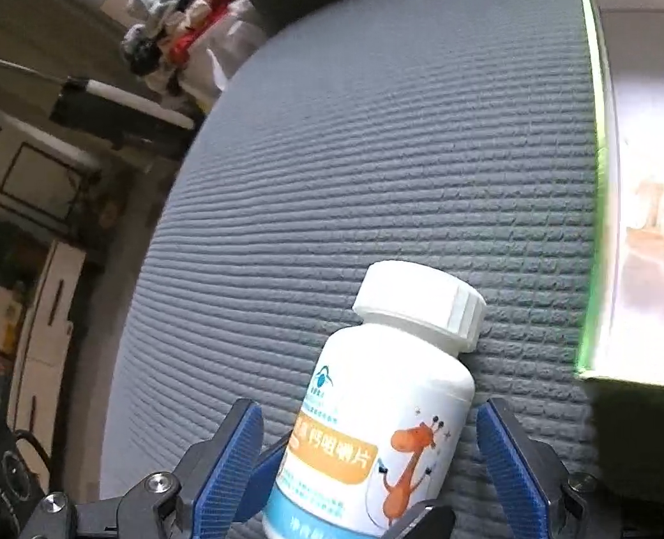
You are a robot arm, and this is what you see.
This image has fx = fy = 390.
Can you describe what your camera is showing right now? A white bottle with a cartoon giraffe on its label sits between two blue-padded gripper fingers on a grey textured surface, with a cluttered room in the background.
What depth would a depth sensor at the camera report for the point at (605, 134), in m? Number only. 0.063
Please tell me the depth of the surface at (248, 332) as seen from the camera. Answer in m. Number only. 0.212
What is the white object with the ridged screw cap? A bottle of chewable tablets.
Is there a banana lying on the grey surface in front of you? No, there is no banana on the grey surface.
